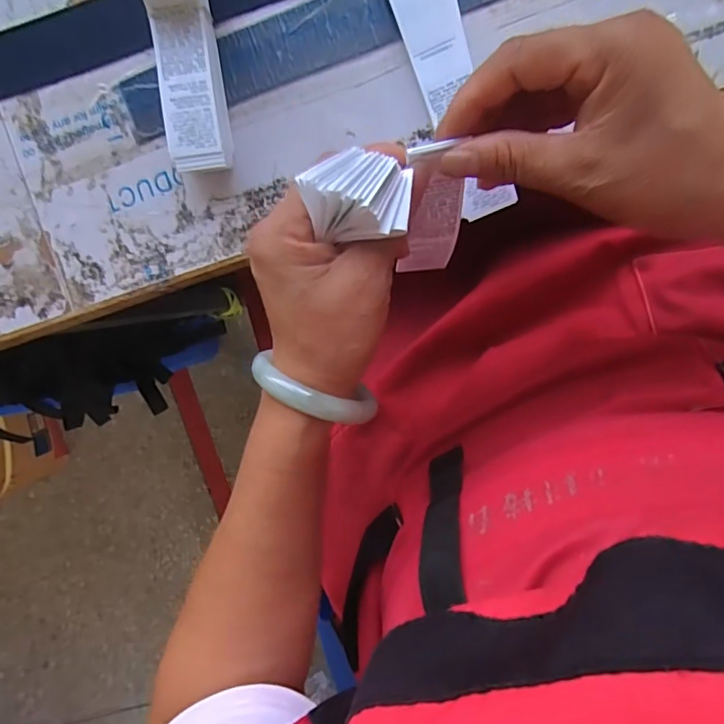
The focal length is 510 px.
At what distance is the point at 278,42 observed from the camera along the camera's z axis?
12.24 inches

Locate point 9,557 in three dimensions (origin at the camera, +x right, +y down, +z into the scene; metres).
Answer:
(-0.858, 0.476, 1.241)

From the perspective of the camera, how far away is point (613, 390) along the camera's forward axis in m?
0.290

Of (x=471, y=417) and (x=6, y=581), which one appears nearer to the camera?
(x=471, y=417)

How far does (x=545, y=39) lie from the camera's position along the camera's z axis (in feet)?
0.635

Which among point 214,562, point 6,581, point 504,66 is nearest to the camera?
point 504,66

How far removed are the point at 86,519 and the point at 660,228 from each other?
52.04 inches

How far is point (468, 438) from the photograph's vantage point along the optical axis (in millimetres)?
326

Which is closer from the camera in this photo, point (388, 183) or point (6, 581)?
point (388, 183)

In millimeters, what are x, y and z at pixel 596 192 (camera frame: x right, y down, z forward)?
(95, -69, 207)

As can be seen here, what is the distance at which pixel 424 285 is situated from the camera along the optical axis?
37.8 cm

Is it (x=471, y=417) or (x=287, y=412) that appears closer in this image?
(x=287, y=412)

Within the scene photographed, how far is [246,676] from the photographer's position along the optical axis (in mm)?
276

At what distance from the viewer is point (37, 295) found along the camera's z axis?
0.349 metres

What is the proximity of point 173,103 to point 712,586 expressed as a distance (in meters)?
0.339

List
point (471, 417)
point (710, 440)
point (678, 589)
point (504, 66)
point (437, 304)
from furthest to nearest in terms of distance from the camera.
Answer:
point (437, 304) > point (471, 417) > point (710, 440) > point (504, 66) > point (678, 589)

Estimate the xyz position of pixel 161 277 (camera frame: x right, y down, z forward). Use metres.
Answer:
(-0.134, -0.056, 0.340)

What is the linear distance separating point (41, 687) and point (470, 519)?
1.517 meters

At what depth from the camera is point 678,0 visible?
28.8 centimetres

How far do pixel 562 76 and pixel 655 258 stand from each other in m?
0.190

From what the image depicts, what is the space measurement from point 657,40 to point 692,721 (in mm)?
216

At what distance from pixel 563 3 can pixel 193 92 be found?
0.719ft

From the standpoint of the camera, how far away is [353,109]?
0.314 metres
